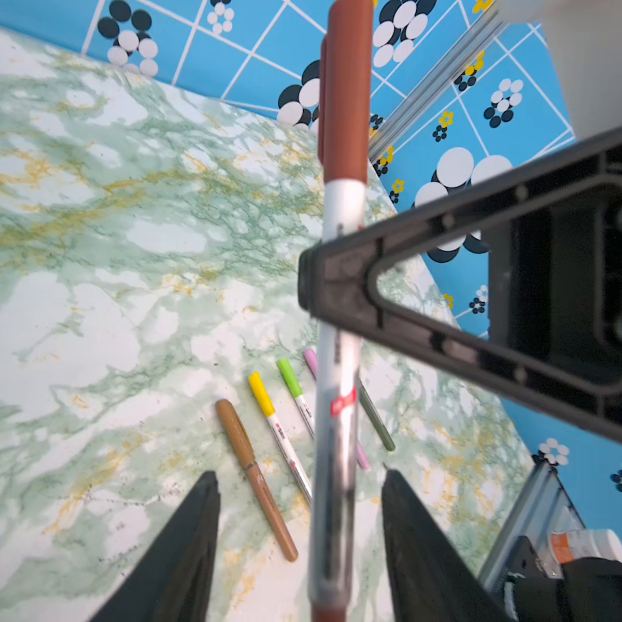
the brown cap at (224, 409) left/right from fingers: left 65 mm
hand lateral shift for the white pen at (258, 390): left 36 mm
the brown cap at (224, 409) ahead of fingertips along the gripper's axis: 173 mm
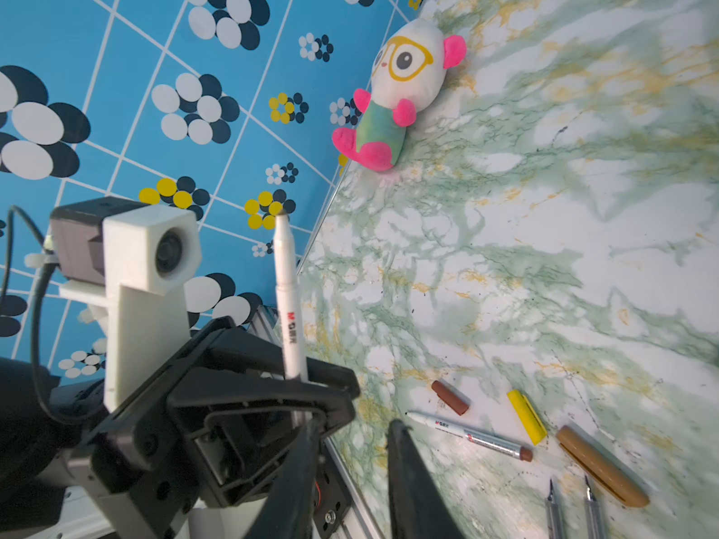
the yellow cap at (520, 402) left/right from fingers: right 153 mm
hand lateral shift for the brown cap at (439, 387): right 98 mm
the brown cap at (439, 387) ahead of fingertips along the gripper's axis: 174 mm
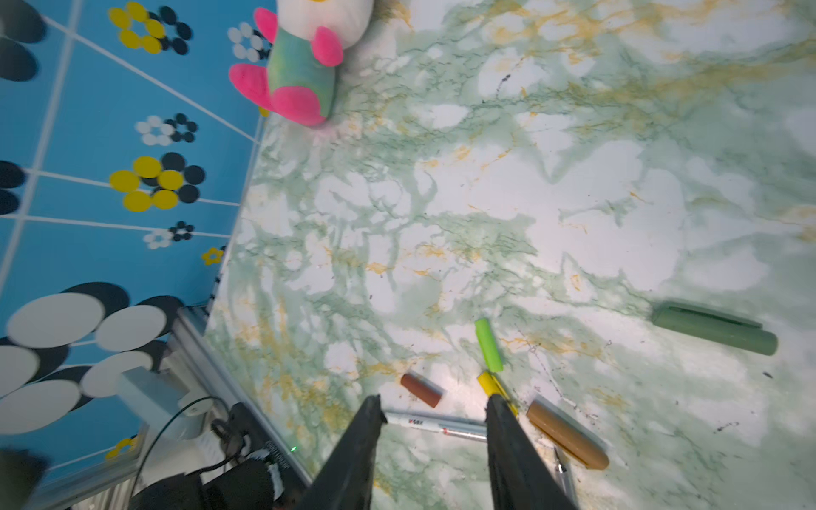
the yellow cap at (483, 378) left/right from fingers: right 46 mm
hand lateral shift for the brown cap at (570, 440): right 103 mm
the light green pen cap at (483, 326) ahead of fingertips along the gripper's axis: 128 mm
